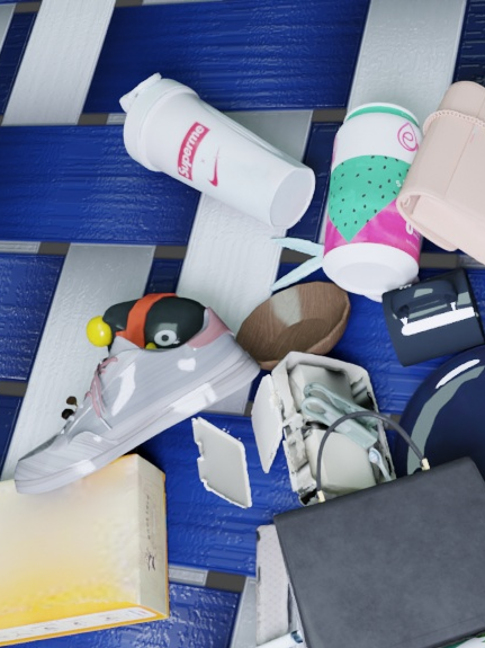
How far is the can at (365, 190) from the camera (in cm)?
96.7
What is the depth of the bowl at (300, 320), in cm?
97.8
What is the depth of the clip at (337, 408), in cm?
88.2
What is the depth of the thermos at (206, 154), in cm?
106.3
